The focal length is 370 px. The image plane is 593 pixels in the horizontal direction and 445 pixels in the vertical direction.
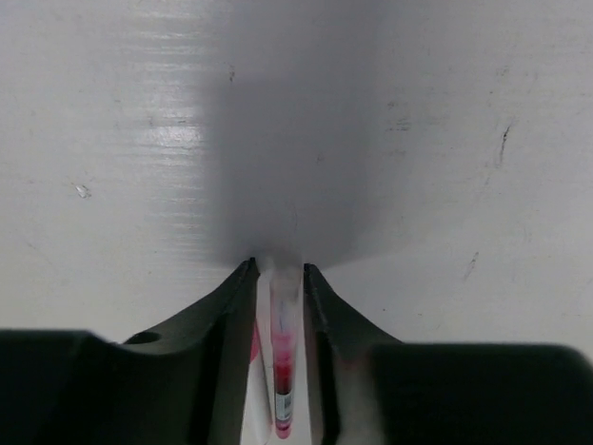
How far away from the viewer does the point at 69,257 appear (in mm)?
140

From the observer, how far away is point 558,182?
136 mm

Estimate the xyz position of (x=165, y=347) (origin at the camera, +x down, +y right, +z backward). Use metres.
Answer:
(0.022, -0.023, -0.065)

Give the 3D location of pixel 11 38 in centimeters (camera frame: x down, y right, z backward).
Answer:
(-4.8, -7.4, -9.6)

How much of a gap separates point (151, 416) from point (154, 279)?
103 mm

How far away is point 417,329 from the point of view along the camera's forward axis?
0.602 ft

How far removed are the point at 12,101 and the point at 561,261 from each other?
0.212 metres

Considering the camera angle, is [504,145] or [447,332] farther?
[447,332]

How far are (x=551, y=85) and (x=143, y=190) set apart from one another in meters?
0.134

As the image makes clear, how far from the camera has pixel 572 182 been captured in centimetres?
13.6

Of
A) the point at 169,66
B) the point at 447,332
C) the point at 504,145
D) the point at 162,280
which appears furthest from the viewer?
the point at 447,332

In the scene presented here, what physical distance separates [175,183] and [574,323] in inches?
8.11

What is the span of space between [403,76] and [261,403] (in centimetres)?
17.8

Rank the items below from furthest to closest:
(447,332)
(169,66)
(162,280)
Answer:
(447,332)
(162,280)
(169,66)

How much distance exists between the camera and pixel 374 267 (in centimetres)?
15.5

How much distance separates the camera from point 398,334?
0.606ft

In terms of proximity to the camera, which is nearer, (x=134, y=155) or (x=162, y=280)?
(x=134, y=155)

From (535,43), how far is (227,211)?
10.8cm

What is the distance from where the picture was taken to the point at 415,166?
128mm

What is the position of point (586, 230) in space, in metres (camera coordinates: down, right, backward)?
(0.003, 0.119, -0.152)

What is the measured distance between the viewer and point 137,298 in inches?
6.14

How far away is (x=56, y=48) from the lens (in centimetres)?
9.8
